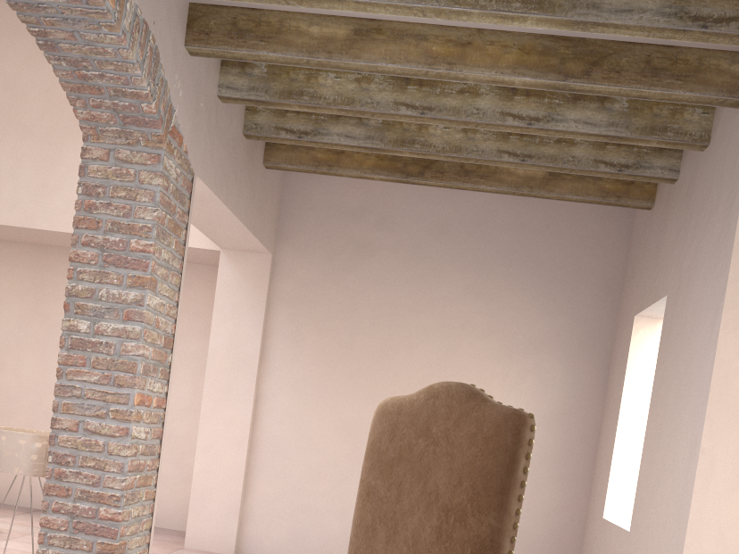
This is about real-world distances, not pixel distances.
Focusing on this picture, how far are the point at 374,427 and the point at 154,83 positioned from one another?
2239mm

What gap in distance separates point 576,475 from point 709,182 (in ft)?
7.83

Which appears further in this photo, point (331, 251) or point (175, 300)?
point (331, 251)

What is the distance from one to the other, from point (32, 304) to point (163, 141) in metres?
3.76

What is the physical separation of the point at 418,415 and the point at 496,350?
398 cm

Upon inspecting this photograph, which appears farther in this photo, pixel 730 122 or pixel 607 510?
pixel 607 510

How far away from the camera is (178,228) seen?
4143 millimetres

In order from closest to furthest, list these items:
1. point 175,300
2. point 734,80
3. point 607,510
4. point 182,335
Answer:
point 734,80
point 175,300
point 607,510
point 182,335

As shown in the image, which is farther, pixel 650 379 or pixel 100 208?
pixel 650 379

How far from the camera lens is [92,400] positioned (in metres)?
3.74

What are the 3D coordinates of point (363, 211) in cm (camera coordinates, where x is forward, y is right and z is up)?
(619, -4, 45)

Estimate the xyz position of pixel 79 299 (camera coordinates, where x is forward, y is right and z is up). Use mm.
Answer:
(3832, -1343, -105)

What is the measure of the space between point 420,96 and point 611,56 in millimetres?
1006

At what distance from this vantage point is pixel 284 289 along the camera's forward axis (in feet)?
20.2

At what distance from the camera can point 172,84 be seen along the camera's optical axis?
396 cm

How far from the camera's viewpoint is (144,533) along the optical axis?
12.9 feet

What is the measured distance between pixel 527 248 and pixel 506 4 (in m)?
2.83

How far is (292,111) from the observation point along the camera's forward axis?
5.12 meters

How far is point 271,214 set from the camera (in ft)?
19.7

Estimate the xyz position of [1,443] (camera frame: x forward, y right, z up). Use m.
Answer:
(3.80, -1.77, -0.78)

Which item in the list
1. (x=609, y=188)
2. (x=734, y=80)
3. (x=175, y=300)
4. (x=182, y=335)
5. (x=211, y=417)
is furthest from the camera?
(x=182, y=335)

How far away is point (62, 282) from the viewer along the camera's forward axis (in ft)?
23.1

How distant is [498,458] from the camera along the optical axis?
1.82 meters
